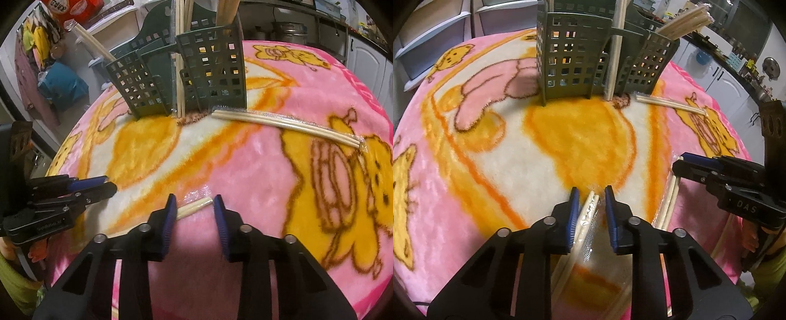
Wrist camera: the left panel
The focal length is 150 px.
What's the camera's distance to the dark green perforated utensil holder at column 196, row 73 in inches? Return JSON.
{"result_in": 6.0}
Measure how much further back the spot at column 106, row 170 is relative to the spot at column 284, row 125. In inches, please. Return JSON.
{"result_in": 1.5}
dist the dark green perforated utensil holder at column 196, row 73 to the spot at column 284, row 125 in inches? Return JSON.
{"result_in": 4.4}
2 inches: is the spot at column 279, row 164 farther than that from the camera? Return JSON.
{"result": true}
Say how far the spot at column 106, row 170 is from the spot at column 279, row 164. In inches, please. Return JSON.
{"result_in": 8.1}
What's the camera's distance to the spot at column 170, row 104 in inches? Return JSON.
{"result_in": 7.8}
Give me the depth of the spot at column 188, row 175. In inches, please. Return JSON.
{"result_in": 5.6}
Which one is deeper in the image, the spot at column 297, row 109 or the spot at column 290, row 66? Return JSON.
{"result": "spot at column 290, row 66"}
